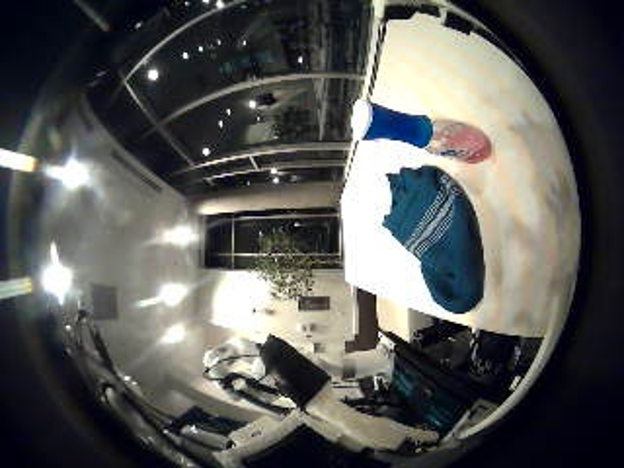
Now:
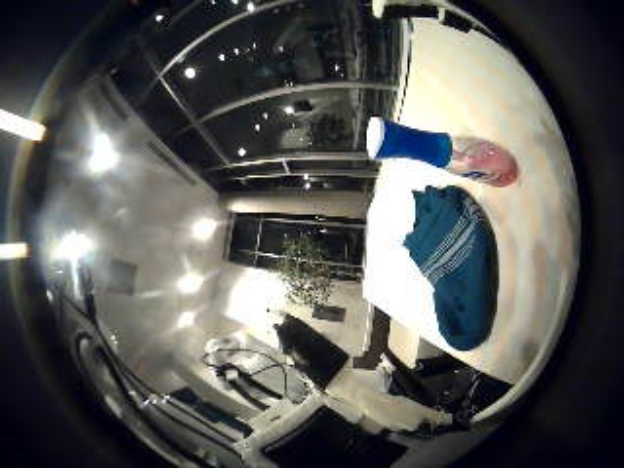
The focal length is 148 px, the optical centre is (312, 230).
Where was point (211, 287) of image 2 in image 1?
[193, 297]
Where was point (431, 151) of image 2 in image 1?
[414, 132]
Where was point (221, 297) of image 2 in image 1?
[204, 305]
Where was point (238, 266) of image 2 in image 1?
[216, 270]
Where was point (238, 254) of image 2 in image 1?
[215, 258]
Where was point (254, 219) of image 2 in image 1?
[225, 220]
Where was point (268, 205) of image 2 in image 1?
[237, 204]
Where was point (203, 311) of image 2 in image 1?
[189, 322]
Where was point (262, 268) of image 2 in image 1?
[240, 269]
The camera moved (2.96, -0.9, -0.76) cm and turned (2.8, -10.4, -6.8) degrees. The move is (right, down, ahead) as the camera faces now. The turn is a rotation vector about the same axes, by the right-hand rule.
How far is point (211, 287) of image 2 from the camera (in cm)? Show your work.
Match in image 1: (193, 297)
Lens distortion: too large to triangulate
Estimated depth ≈ 293.1 cm
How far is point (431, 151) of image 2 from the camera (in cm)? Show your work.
Match in image 1: (414, 132)
Lens distortion: too large to triangulate
Estimated depth ≈ 13.9 cm
